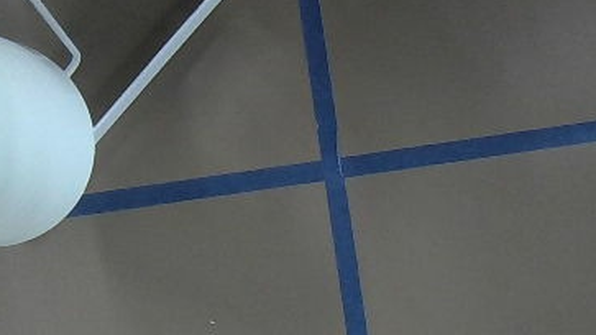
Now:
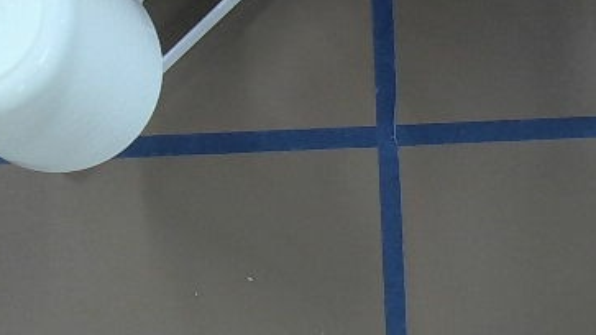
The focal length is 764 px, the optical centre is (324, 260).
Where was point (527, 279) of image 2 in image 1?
[485, 296]
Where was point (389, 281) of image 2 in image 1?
[349, 311]
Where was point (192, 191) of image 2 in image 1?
[147, 242]
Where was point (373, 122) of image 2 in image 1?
[318, 157]
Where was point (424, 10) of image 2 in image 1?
[356, 43]
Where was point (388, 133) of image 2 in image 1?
[333, 166]
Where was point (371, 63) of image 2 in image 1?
[310, 100]
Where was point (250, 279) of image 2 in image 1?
[212, 323]
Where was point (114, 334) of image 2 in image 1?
out of view
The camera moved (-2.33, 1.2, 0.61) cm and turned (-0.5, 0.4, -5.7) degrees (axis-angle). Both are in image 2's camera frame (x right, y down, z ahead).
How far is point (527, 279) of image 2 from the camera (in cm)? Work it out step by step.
Same point in image 1: (485, 296)
Lens distortion: small
With the camera's turn undone = (485, 296) rotated by (0.5, -0.4, 5.7) degrees = (475, 305)
Parallax in x = 475 - 527 = -52 px
Pixels from centre = 475 - 324 = 151 px
Depth = (focal length × move right - pixels from centre × move ahead) / parallax = (764 × (-2.33) - 151 × 0.61) / (-52) = (-1780.12 - 92.11) / (-52) = -1872.23 / (-52) = 36.0 cm
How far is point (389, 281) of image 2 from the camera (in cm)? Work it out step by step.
Same point in image 1: (349, 311)
Lens distortion: small
With the camera's turn undone = (349, 311) rotated by (0.5, -0.4, 5.7) degrees = (339, 306)
Parallax in x = 339 - 389 = -50 px
Pixels from centre = 339 - 324 = 15 px
Depth = (focal length × move right - pixels from centre × move ahead) / parallax = (764 × (-2.33) - 15 × 0.61) / (-50) = (-1780.12 - 9.15) / (-50) = -1789.27 / (-50) = 35.8 cm
